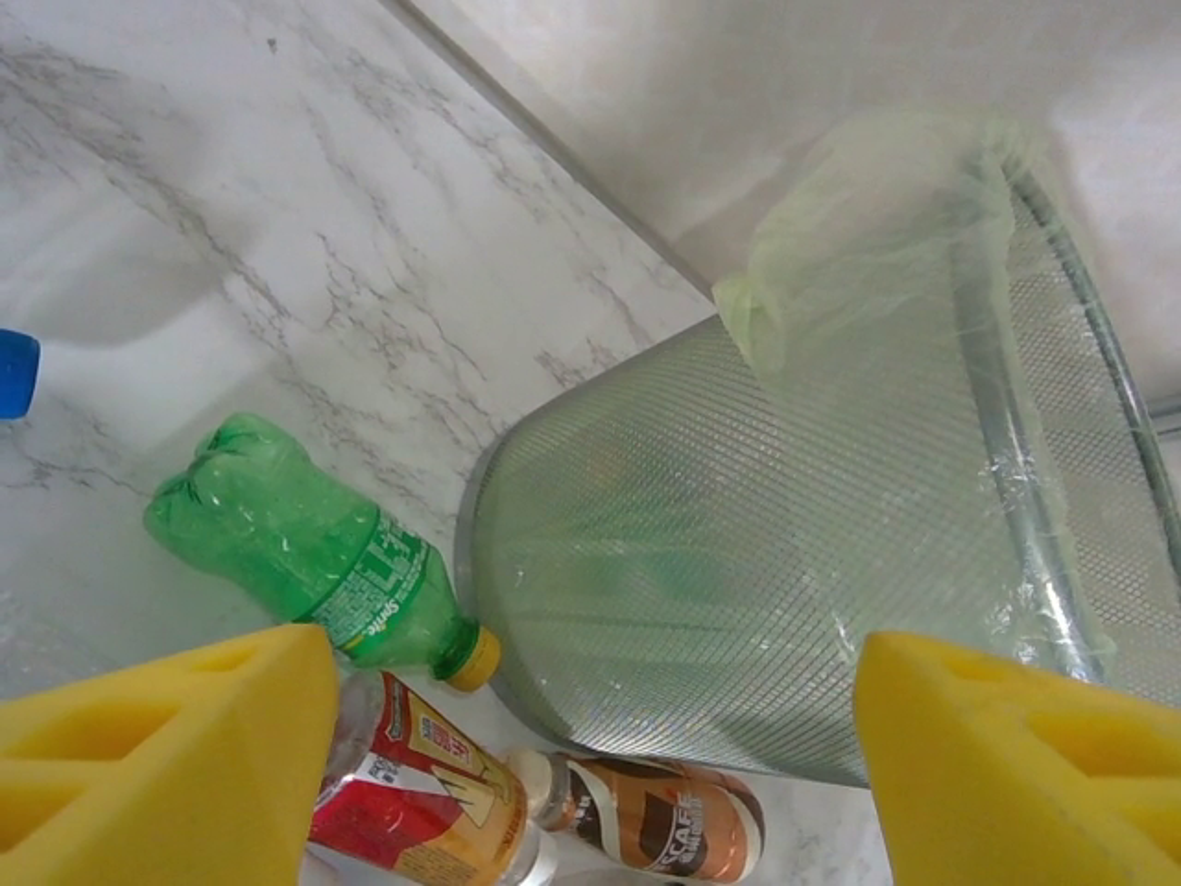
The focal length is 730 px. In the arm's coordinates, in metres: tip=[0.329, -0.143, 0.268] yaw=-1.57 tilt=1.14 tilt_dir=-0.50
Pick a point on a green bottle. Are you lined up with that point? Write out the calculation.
Green bottle: at (251, 515)
Where the gripper would land if lowered straight down: (91, 707)
Offset right in the picture ≈ 0.024 m
Offset up in the picture ≈ 0.068 m
Picture right, in the arm's axes = (cos(yaw), sin(yaw)) = (cos(-1.57), sin(-1.57)) = (0.001, -1.000)
Picture up, in the arm's axes = (-sin(yaw), cos(yaw)) = (1.000, 0.001)
Move = offset right × picture right + offset up × picture up = 0.024 × (0.001, -1.000) + 0.068 × (1.000, 0.001) = (0.068, -0.024) m
Goal = tip + move = (0.329, -0.143) + (0.068, -0.024) = (0.397, -0.167) m
Length of the move = √(0.068² + (-0.024)²) = 0.072 m
Lined up (within 0.02 m)? 0.072 ≥ 0.02, so no
